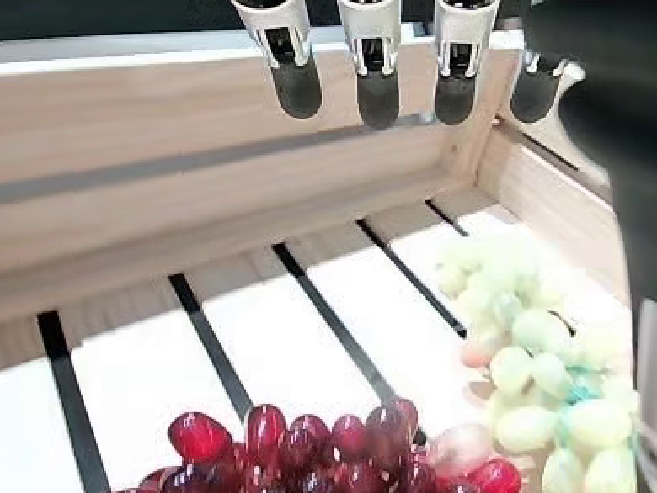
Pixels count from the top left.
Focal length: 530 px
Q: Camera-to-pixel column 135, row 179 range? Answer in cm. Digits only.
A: 34.8
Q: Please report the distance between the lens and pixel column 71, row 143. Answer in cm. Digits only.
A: 31.7
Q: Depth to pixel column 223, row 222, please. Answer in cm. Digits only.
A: 40.0
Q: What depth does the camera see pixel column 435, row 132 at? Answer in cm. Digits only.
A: 44.9
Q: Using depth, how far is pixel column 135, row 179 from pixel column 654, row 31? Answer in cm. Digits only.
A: 33.7
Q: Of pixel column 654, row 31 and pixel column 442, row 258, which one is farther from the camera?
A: pixel column 442, row 258
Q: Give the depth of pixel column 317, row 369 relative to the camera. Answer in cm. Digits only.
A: 33.2
